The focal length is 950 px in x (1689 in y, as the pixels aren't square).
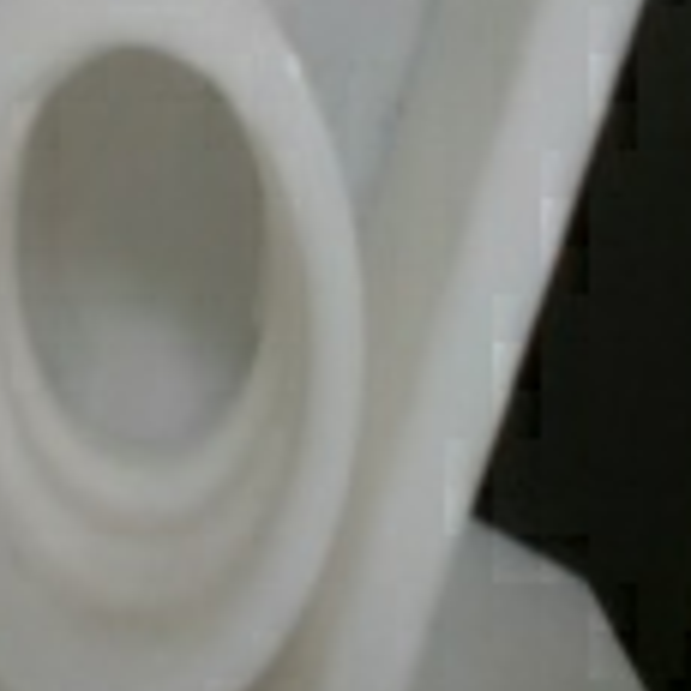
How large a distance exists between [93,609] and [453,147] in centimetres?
3.7

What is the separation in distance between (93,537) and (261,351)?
0.060ft

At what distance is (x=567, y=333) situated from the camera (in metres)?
0.103

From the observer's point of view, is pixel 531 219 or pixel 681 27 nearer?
pixel 531 219

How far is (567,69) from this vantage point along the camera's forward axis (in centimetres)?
6.9

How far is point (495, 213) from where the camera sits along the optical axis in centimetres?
7.0

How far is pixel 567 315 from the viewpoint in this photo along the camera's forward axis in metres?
0.103

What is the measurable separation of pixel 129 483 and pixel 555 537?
4.8 cm

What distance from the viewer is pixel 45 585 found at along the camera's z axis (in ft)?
0.256

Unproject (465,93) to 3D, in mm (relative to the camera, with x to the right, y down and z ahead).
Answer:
(10, -12, 79)

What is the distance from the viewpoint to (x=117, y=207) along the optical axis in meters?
0.089

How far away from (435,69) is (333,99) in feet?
0.034

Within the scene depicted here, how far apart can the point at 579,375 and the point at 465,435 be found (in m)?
0.037

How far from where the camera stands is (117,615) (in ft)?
0.259

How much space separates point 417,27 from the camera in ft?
0.301

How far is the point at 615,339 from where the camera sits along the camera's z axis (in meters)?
0.105

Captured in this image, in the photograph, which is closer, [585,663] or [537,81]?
[537,81]

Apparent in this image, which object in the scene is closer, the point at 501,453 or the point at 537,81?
the point at 537,81

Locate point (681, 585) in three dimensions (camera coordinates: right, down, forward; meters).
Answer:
(0.039, 0.016, 0.111)

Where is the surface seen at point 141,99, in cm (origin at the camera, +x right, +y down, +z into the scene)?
(-1.9, -1.3, 8.7)
